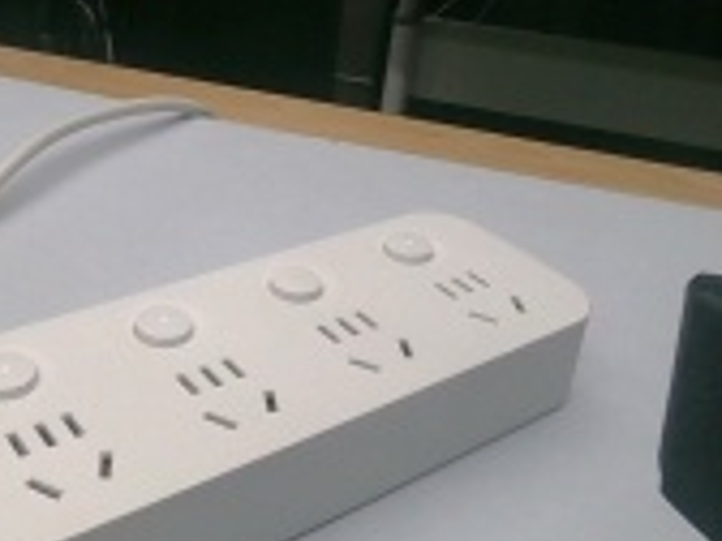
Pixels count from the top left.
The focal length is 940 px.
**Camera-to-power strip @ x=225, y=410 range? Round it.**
~21 cm.

